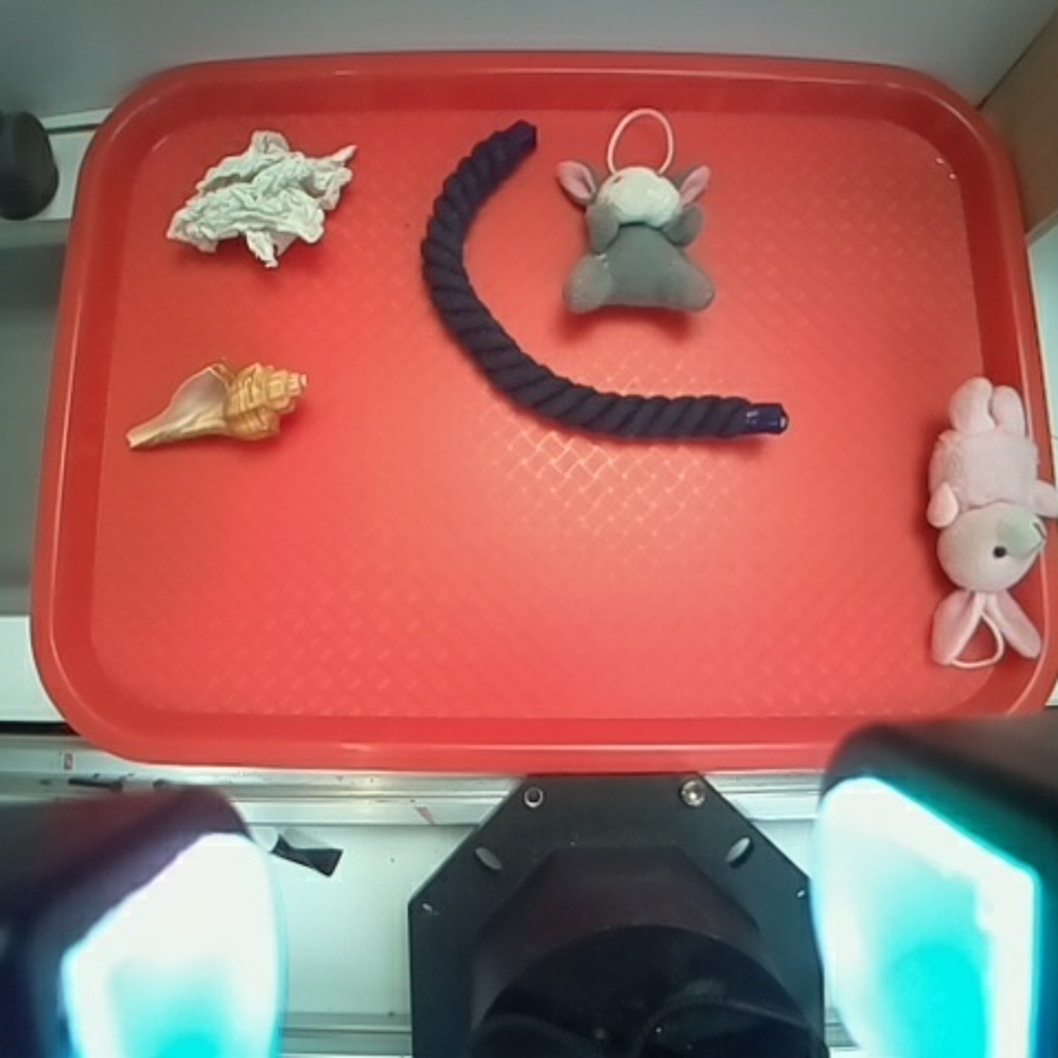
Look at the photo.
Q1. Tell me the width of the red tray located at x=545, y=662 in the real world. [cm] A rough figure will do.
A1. Looks like 41cm.

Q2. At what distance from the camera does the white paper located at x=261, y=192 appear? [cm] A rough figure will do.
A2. About 29cm from the camera.

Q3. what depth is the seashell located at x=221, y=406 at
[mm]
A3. Its depth is about 273mm.

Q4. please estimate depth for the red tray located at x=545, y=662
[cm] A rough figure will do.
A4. Depth: 29cm.

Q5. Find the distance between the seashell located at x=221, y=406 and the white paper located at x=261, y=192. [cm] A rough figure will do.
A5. About 9cm apart.

